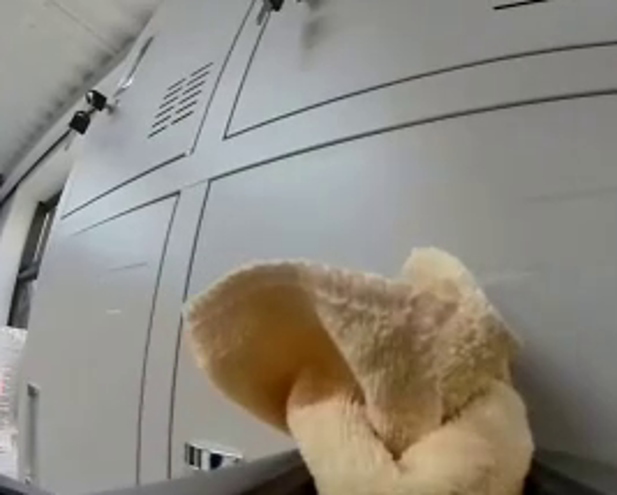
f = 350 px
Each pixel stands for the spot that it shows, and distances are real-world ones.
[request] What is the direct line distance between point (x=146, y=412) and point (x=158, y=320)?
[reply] 5.2 cm
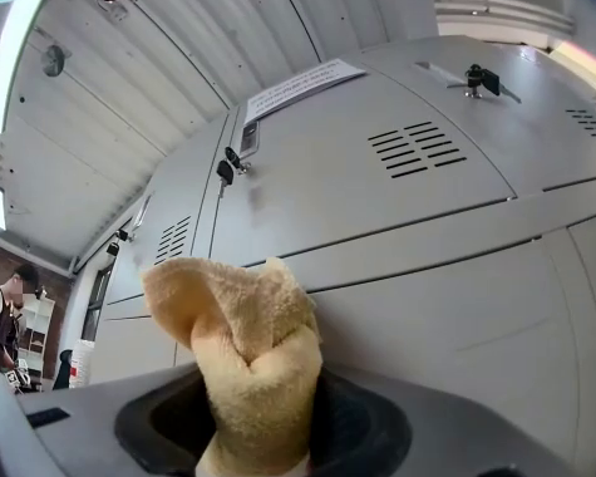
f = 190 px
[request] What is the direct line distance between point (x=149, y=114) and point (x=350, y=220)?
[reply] 178.2 cm
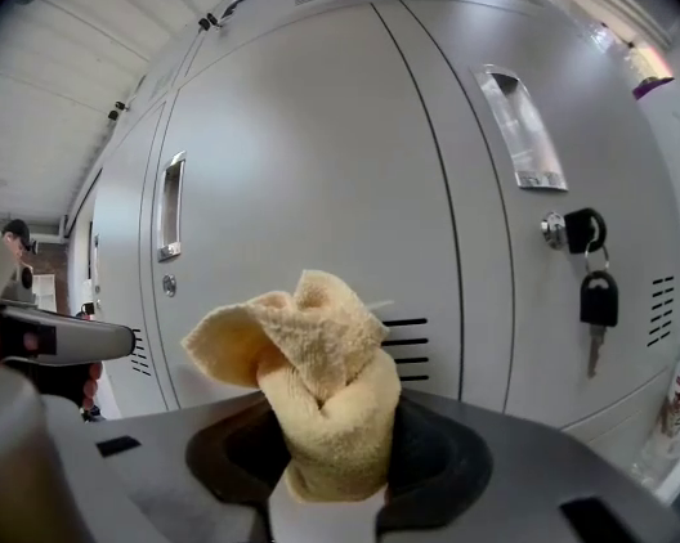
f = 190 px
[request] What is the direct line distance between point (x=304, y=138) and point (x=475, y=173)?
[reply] 10.5 cm
